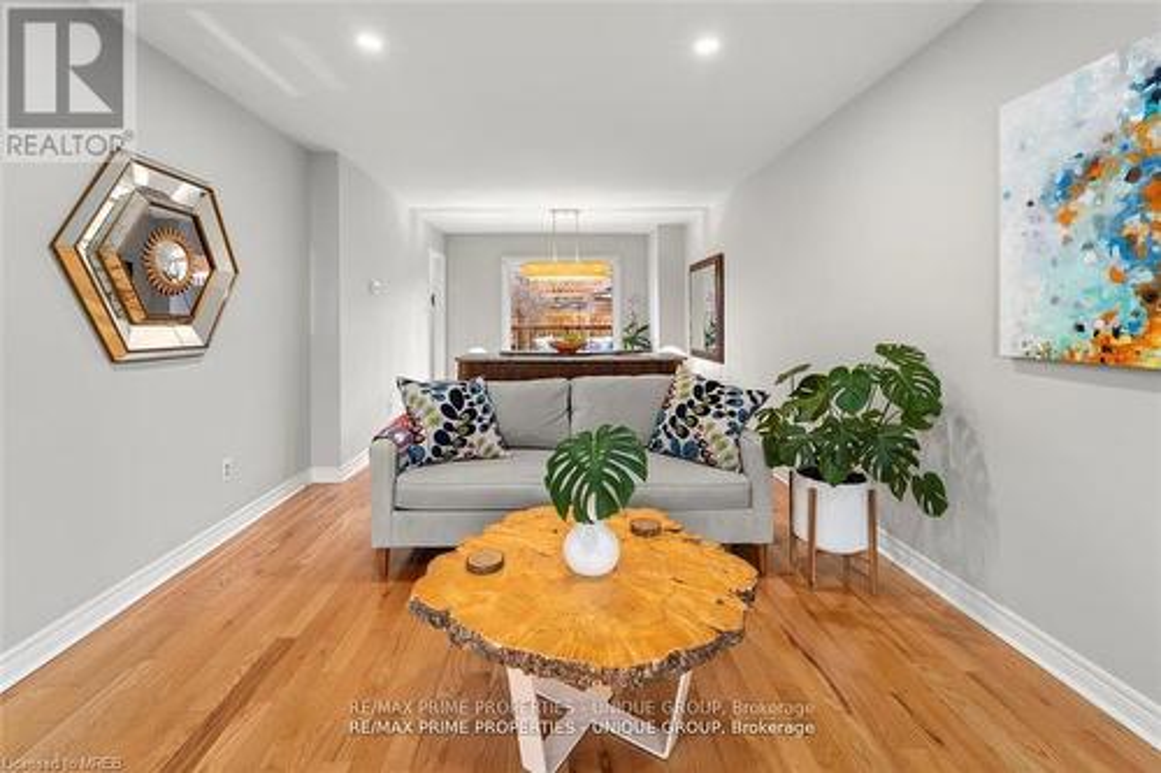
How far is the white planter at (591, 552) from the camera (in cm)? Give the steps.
Edge pixels: (562, 548), (619, 548)
True span ≈ 15.6 cm
Apparent span = 619 − 562 = 57 px
Focal length ≈ 620 px
Depth = focal length × true span ÷ apparent span = 620 × 15.6 ÷ 57 = 169.7 cm
